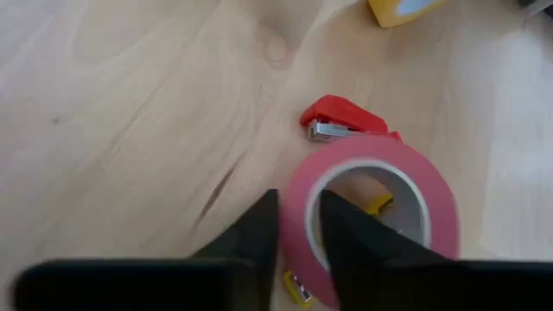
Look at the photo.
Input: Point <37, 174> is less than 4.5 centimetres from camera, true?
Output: Nope.
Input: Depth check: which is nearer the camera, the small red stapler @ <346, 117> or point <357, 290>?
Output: Going with point <357, 290>.
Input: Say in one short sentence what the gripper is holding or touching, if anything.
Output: The gripper has its fingers around the rim of a pink roll of tape.
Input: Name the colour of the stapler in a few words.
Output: Bright red
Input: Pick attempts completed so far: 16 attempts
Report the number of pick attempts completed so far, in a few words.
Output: 16 attempts
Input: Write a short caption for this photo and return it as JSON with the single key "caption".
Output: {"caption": "A gripper at a pink roll of tape beside a red stapler on a wooden surface"}
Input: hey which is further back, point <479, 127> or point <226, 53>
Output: Point <479, 127> is further away.
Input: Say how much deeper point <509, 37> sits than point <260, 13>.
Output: My estimate is 8.2 centimetres.
